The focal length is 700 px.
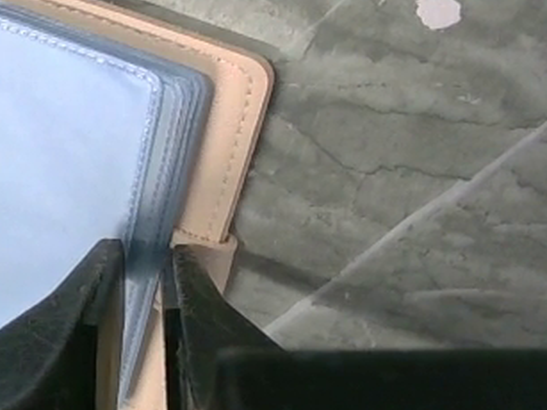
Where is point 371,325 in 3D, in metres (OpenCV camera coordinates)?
(0.020, 0.026, 0.156)

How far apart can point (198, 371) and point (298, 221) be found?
7.3cm

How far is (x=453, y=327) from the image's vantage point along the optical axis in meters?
0.150

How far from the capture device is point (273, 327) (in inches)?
6.41

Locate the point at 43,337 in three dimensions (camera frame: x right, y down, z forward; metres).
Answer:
(-0.031, 0.018, 0.091)

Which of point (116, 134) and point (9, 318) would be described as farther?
point (9, 318)

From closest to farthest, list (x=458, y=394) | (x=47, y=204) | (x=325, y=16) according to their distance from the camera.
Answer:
(x=458, y=394)
(x=325, y=16)
(x=47, y=204)

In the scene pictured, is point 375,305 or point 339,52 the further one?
point 375,305

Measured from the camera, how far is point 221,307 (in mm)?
104

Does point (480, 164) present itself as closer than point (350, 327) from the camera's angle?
Yes

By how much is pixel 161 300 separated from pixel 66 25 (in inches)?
2.51

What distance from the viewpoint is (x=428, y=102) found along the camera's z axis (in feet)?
0.428

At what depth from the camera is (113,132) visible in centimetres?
13.8

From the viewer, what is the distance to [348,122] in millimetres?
136

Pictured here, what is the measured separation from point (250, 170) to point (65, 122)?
0.040 meters

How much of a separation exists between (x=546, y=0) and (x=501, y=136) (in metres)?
0.024

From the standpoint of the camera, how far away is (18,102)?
14.1 cm

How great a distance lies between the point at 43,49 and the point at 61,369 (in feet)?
0.255

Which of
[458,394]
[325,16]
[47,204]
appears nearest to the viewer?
[458,394]

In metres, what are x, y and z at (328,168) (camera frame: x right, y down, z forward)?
(0.010, -0.007, 0.141)

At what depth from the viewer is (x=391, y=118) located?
13.4 cm

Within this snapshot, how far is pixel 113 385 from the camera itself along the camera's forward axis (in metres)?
0.144

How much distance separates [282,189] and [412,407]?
11.3 centimetres
